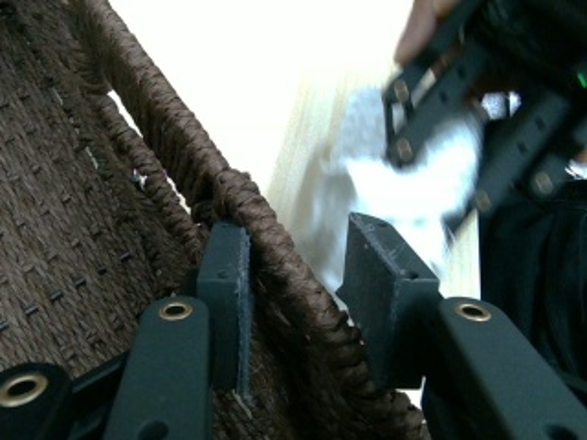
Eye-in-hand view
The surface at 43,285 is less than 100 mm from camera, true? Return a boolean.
false
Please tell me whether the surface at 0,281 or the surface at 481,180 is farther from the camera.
the surface at 0,281
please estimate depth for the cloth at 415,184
151 mm
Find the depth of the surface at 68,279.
184 mm
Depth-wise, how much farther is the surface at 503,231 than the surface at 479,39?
213 mm
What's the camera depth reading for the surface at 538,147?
152 mm
